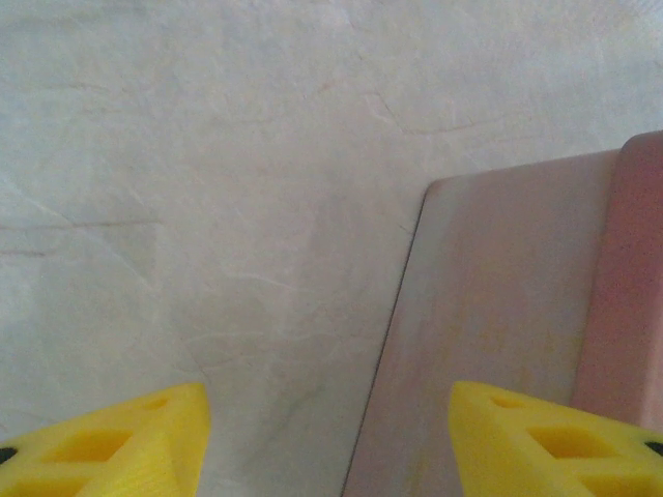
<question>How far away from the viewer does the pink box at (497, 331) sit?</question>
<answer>11.8 centimetres</answer>
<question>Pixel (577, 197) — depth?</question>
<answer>11.3 centimetres</answer>
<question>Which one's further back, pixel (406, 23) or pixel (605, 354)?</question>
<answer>pixel (406, 23)</answer>
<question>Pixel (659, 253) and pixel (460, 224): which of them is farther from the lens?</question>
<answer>pixel (460, 224)</answer>
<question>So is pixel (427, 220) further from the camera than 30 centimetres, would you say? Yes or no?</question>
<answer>no</answer>
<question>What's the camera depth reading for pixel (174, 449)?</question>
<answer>7.4 centimetres</answer>
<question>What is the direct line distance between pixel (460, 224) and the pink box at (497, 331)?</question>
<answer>4.3 centimetres</answer>
